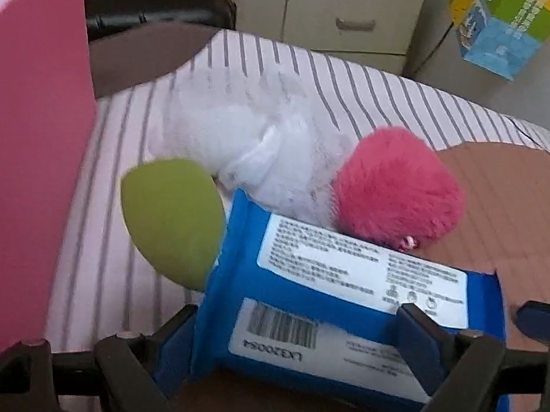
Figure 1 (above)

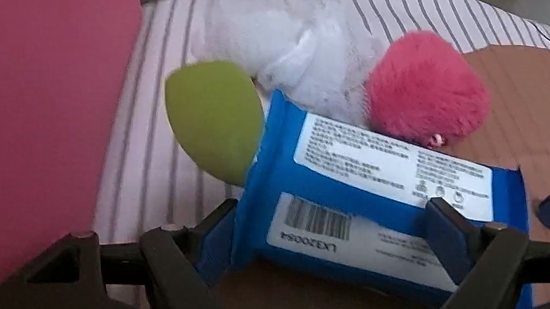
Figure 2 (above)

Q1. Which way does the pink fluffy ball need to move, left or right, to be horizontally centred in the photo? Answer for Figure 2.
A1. left

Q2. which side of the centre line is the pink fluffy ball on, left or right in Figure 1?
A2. right

